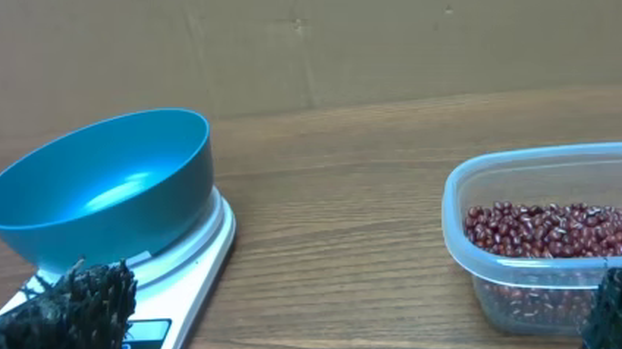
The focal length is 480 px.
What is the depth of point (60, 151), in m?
0.41
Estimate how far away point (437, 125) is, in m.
0.55
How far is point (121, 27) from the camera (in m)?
0.64
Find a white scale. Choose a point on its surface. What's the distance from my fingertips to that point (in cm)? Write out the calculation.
Where the fingertips would meet: pixel (366, 291), depth ~ 9.5 cm
White scale: pixel (176, 273), depth ~ 35.1 cm
Ahead = object depth - fingertip depth = 35.1 - 9.5 = 25.6 cm
Right of the fingertips ~ -14.1 cm
Down from the fingertips ~ 8.1 cm
Distance = sqrt(ahead**2 + right**2 + down**2) = sqrt(25.6**2 + (-14.1)**2 + 8.1**2) = 30.3 cm
